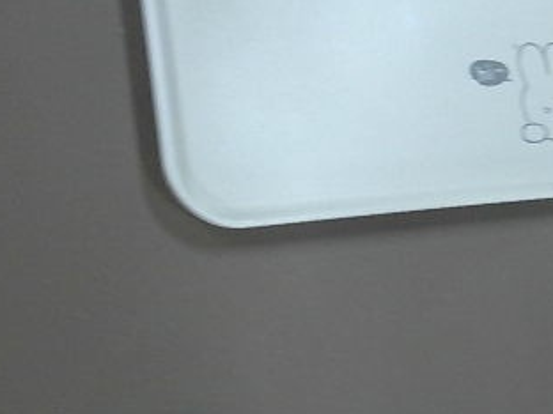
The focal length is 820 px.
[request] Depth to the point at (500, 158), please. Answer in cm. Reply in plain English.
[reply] The point at (500, 158) sits 45.6 centimetres from the camera.
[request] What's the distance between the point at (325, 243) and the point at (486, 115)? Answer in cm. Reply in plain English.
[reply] From the point at (325, 243) to the point at (486, 115) it is 13.1 centimetres.
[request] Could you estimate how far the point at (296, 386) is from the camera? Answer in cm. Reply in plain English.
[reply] From where the picture was taken, the point at (296, 386) is about 37.6 centimetres away.
